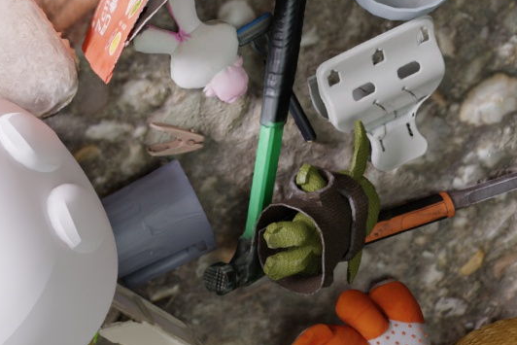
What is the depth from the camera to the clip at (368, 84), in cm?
89.4
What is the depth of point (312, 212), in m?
0.82
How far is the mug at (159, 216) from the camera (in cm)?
88.8
